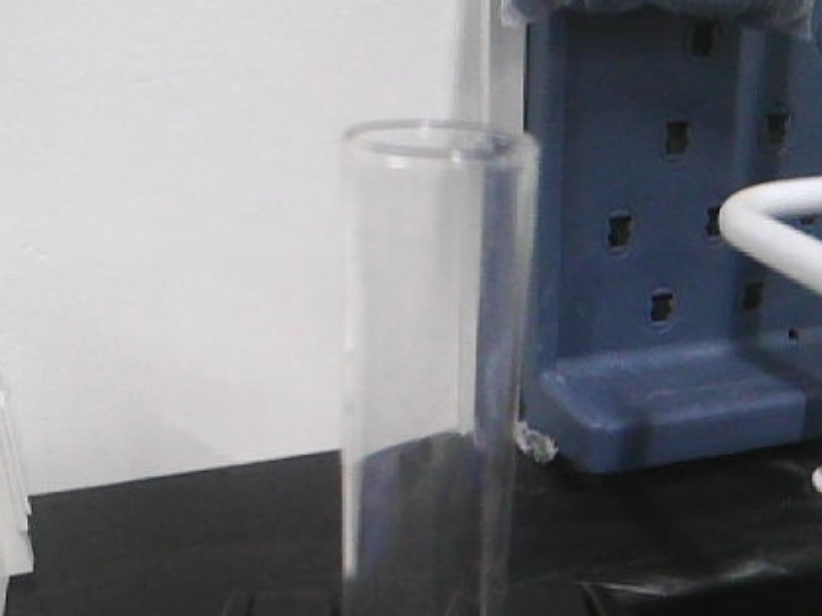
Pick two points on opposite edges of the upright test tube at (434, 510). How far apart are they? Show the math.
Real size ≈ 1.7 cm
Endpoints: (343, 510), (510, 510)
Apparent size = 510 − 343 = 167 px
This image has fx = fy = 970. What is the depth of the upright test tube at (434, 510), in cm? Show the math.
Distance from the camera = focal length × real size / apparent size = 970 × 1.7 / 167 = 9.9 cm
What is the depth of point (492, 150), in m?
0.09
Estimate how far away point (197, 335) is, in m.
0.60
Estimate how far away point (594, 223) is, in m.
0.61
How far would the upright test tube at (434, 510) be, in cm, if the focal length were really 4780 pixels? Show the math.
Distance from the camera = focal length × real size / apparent size = 4780 × 1.7 / 167 = 48.7 cm
